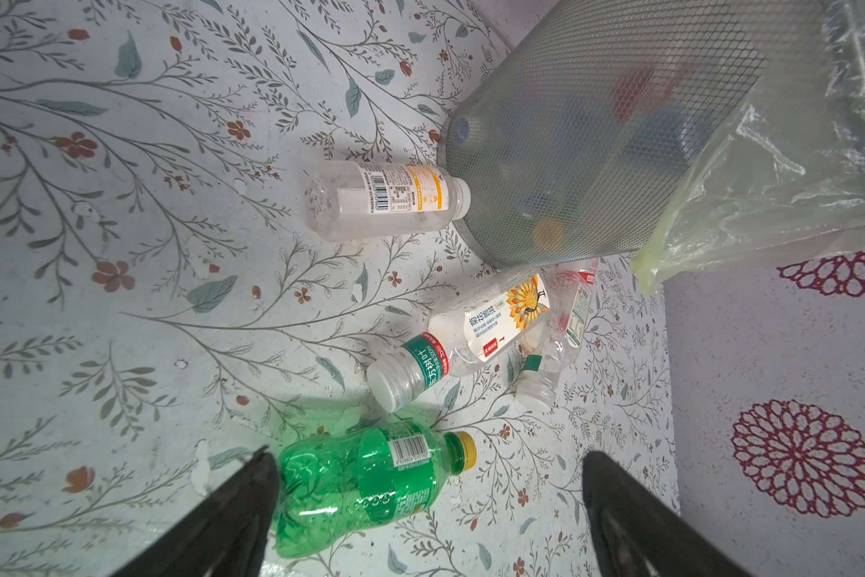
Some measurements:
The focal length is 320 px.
Cutting away the image from the top down, is the green bottle located at (360, 479) gone before the sunflower-labelled bottle located at (478, 323)? Answer: no
If a wipe transition reveals the image starting from the right edge, is the gripper revealed after or before the green bottle located at (360, 479)? Answer: before
A caption banner slides in from one edge of the photo. From which edge, bottom or top, must it come to cover the green bottle located at (360, 479) before the sunflower-labelled bottle located at (478, 323)? Answer: bottom
